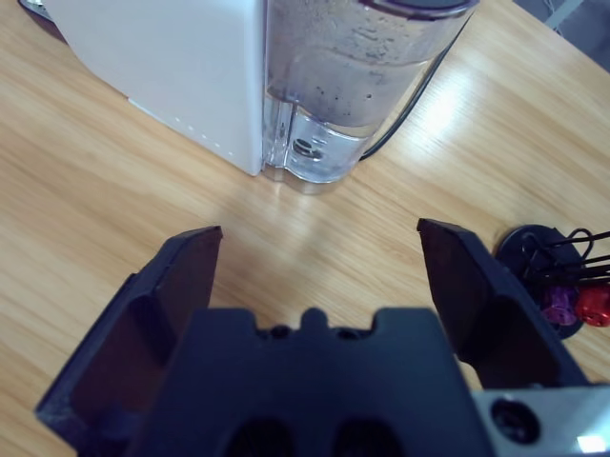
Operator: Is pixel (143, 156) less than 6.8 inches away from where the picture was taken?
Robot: no
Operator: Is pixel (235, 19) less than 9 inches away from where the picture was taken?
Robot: yes
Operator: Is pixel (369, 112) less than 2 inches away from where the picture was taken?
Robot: no
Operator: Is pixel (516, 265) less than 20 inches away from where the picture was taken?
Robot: yes
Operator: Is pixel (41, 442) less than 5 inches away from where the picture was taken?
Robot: no
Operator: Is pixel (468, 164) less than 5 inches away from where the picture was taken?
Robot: no
